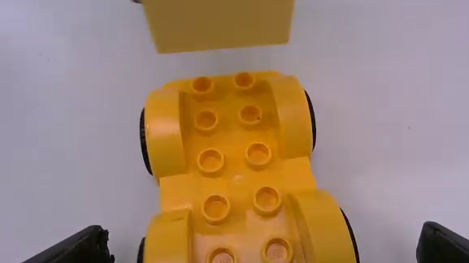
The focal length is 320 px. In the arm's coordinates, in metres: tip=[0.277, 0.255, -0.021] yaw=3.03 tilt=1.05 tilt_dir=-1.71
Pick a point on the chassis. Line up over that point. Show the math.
Chassis: at (238, 178)
Going straight down, the gripper lands at: (263, 242)
Error right in the image: about -0.008 m
Error up in the image: about 0.020 m
Image right, in the arm's axes = (cos(yaw), sin(yaw)) = (cos(3.03), sin(3.03)) = (-0.994, 0.111)
Image up, in the arm's axes = (-sin(yaw), cos(yaw)) = (-0.111, -0.994)
Move = error right * image right + error up * image up = -0.008 * (-0.994, 0.111) + 0.020 * (-0.111, -0.994) = (0.006, -0.021) m
New position = tip + move = (0.277, 0.255) + (0.006, -0.021) = (0.283, 0.234) m
Distance to move = sqrt(0.006^2 + (-0.021)^2) = 0.022 m
Lined up already (within 0.02 m)? 0.022 >= 0.02, so no
